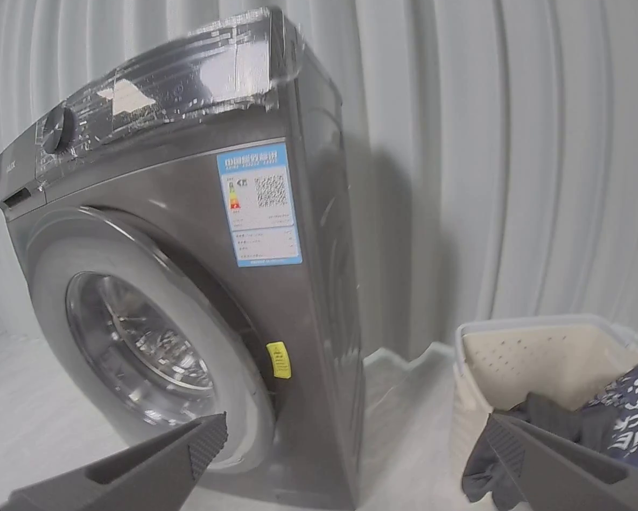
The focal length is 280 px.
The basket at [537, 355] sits 0.51 metres from the camera.
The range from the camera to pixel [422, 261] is 0.77 metres.
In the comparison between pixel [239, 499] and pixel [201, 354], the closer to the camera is pixel [201, 354].
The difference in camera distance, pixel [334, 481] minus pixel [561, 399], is -0.10 metres.
